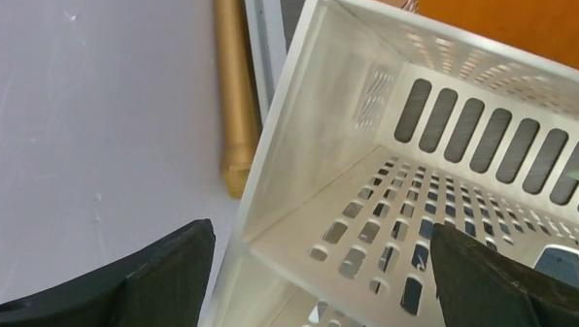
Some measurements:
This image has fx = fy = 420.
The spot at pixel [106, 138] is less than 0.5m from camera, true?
yes
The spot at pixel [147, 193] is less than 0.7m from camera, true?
yes
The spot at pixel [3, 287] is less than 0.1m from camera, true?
no
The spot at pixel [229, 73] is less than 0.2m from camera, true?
no
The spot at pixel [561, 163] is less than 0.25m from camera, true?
no
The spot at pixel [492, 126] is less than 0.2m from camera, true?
no
